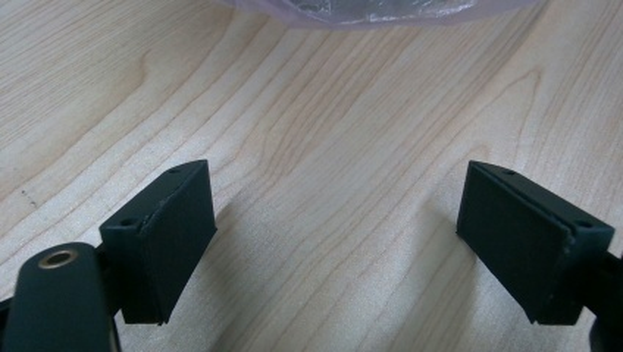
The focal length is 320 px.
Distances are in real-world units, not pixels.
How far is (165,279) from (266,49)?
0.343 feet

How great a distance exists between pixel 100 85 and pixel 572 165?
182mm

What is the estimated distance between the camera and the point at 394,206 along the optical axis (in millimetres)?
106

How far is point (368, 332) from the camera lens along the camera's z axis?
90mm

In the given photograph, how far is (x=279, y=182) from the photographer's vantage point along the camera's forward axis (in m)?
0.110

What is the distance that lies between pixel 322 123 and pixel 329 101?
0.011 m

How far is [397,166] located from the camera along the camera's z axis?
0.113 meters

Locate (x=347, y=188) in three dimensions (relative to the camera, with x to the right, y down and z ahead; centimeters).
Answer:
(1.2, 0.4, 10.9)

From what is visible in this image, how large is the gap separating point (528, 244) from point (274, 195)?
0.236ft

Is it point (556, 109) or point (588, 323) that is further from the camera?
point (556, 109)

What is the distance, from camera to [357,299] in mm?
93

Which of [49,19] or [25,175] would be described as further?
[49,19]

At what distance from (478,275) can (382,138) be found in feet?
0.180

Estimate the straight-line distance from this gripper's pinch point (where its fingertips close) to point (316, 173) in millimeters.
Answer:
9

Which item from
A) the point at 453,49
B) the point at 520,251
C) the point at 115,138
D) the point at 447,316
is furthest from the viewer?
the point at 453,49

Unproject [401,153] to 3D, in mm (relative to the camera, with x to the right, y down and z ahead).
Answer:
(33, -8, 115)

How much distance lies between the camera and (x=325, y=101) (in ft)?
0.410

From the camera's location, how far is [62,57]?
0.135 m

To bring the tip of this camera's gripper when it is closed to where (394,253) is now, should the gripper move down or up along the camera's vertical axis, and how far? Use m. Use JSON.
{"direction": "down", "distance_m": 0.022}

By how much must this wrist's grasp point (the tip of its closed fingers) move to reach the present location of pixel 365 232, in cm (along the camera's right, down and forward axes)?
(0.7, 1.6, -0.9)

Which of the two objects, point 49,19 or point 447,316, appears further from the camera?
point 49,19

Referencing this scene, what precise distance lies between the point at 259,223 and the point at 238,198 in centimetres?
1.1

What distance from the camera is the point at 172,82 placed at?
12.9 cm

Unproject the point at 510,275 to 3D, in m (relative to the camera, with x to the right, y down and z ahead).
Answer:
(0.046, 0.023, 0.074)

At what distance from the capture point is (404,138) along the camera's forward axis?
0.118 meters

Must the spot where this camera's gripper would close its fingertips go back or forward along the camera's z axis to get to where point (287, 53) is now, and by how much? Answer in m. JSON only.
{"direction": "forward", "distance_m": 0.024}

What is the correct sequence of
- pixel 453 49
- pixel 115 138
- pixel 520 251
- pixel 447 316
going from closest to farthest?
1. pixel 520 251
2. pixel 447 316
3. pixel 115 138
4. pixel 453 49
